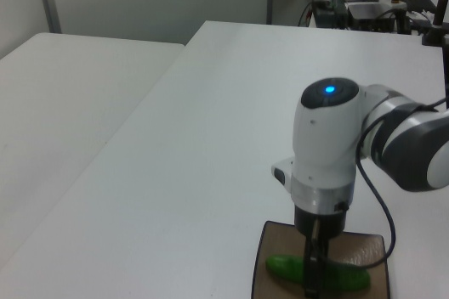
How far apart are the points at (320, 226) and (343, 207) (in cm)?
5.1
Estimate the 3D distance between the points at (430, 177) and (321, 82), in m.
0.178
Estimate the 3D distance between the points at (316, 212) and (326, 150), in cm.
10.6
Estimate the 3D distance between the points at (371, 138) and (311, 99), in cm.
9.9
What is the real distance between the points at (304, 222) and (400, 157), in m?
0.181
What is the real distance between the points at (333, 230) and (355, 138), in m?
0.158
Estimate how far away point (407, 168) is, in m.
0.628
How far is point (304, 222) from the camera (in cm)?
75.8
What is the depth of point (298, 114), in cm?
67.8
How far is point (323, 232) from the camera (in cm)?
75.3
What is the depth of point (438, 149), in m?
0.612
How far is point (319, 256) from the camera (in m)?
0.775
